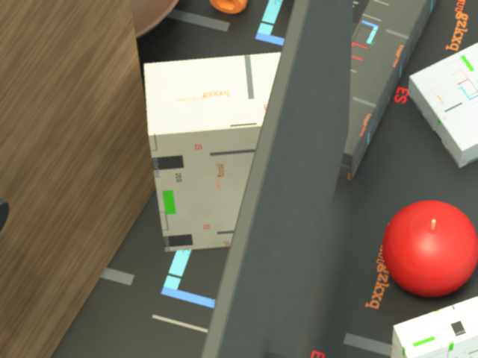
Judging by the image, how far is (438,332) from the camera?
1.293m

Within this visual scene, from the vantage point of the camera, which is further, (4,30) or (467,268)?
(467,268)

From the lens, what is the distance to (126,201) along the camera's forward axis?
4.589ft

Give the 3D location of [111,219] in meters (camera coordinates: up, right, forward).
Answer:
(-0.029, -0.092, 1.385)

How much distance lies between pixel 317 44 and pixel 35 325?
1.216 feet

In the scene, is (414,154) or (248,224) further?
(414,154)

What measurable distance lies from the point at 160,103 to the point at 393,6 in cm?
27.2

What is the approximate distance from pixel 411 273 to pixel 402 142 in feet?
0.470

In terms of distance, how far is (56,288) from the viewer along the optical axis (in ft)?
4.379

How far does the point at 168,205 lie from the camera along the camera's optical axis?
53.69 inches

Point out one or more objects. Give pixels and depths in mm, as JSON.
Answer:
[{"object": "box", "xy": [205, 142], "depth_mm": 1290}]

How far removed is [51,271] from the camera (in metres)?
1.312

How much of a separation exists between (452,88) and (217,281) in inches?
9.19

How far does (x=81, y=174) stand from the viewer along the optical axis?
50.61 inches

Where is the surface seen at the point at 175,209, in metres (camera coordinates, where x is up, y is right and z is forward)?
(-0.022, -0.046, 1.369)

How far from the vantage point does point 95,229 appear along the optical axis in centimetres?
136.0

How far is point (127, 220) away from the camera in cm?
141.9

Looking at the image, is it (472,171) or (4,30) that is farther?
(472,171)
